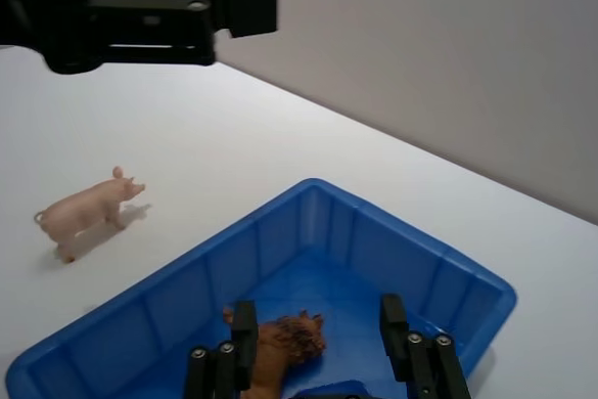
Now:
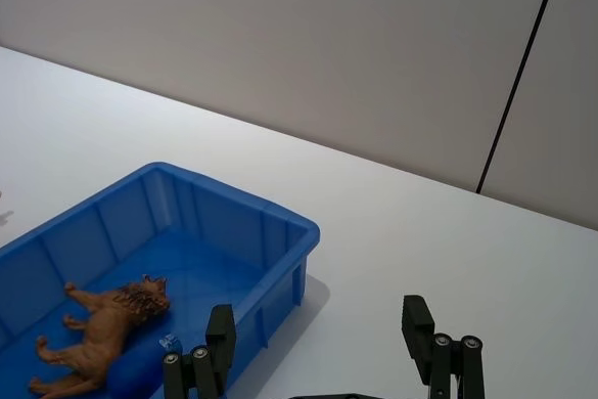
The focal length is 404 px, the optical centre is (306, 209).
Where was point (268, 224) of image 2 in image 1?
[444, 272]
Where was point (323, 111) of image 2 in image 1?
[476, 131]
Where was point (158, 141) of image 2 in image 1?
[289, 142]
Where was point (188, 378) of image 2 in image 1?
on the gripper
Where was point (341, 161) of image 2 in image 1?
[491, 190]
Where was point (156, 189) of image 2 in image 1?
[309, 207]
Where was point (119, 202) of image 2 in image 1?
[275, 220]
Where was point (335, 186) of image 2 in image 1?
[487, 221]
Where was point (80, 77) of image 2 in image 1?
hidden
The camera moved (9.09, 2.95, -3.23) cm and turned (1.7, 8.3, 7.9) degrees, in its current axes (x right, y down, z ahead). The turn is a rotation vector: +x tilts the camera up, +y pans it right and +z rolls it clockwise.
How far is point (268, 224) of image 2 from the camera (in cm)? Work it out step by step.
In image 1: (444, 272)
Lens distortion: small
Corrected for the turn = (444, 272) rotated by (-1.7, -8.3, -7.9) degrees = (390, 267)
Disparity in x = 390 - 268 = 122 px
Pixels from centre = 390 - 306 = 84 px
Depth = (focal length · move right - pixels from centre · move ahead) / disparity = (404 · 9.09 - 84 · (-3.23)) / 122 = (3672.36 - (-271.32)) / 122 = 3943.68 / 122 = 32.3 cm
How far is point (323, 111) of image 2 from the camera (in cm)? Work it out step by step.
In image 1: (476, 131)
Lens distortion: small
Corrected for the turn = (476, 131) rotated by (-1.7, -8.3, -7.9) degrees = (399, 129)
Disparity in x = 399 - 323 = 76 px
Pixels from centre = 399 - 306 = 93 px
Depth = (focal length · move right - pixels from centre · move ahead) / disparity = (404 · 9.09 - 93 · (-3.23)) / 76 = (3672.36 - (-300.39)) / 76 = 3972.75 / 76 = 52.3 cm
